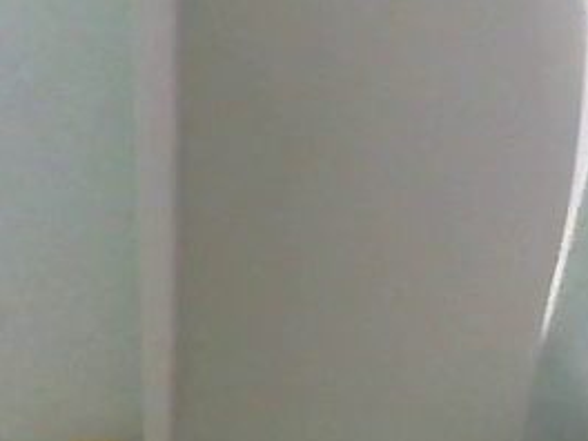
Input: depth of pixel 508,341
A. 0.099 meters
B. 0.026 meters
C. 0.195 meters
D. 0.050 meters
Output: A
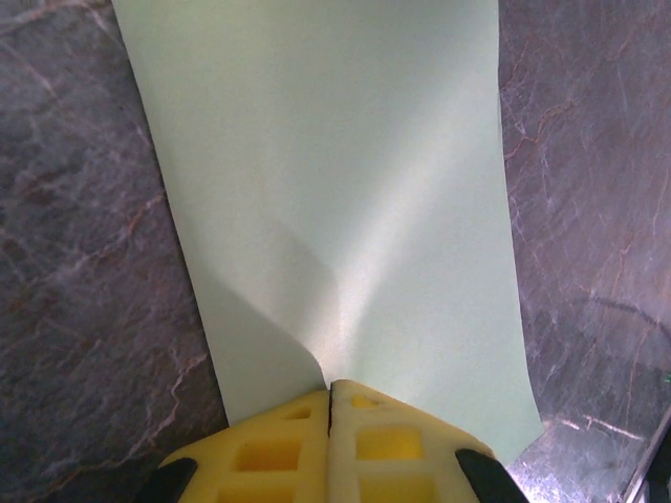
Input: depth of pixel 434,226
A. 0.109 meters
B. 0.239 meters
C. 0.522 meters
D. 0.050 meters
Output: A
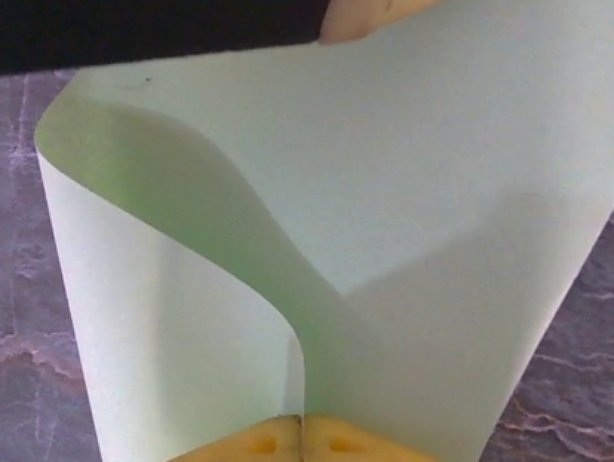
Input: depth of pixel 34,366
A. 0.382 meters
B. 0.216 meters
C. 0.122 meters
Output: C
